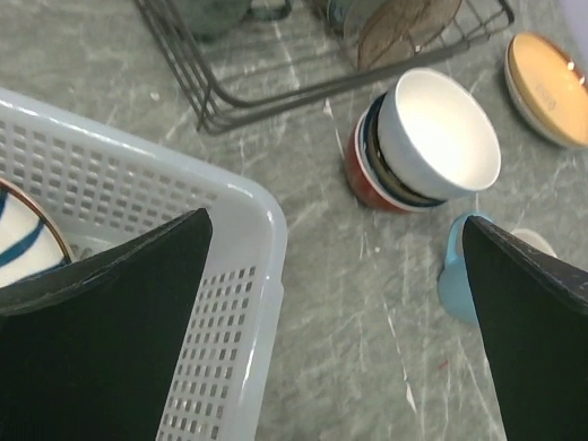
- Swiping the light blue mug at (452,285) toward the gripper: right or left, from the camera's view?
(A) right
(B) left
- B
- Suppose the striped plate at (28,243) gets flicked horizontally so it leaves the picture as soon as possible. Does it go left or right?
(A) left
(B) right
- A
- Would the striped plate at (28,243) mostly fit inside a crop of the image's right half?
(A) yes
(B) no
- B
